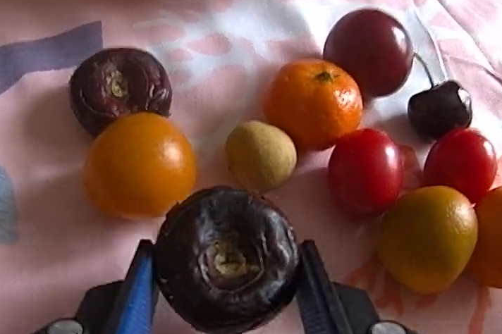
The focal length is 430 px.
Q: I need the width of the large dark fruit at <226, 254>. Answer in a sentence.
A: The large dark fruit at <226, 254> is roughly 38 millimetres across.
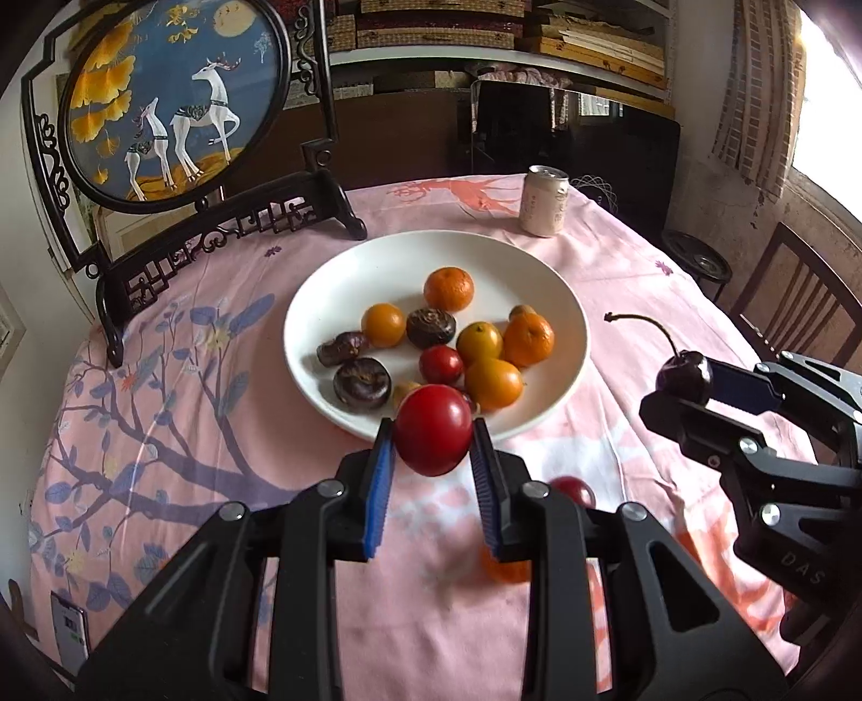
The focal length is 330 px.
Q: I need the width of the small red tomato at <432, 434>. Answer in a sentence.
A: The small red tomato at <432, 434> is roughly 27 millimetres across.
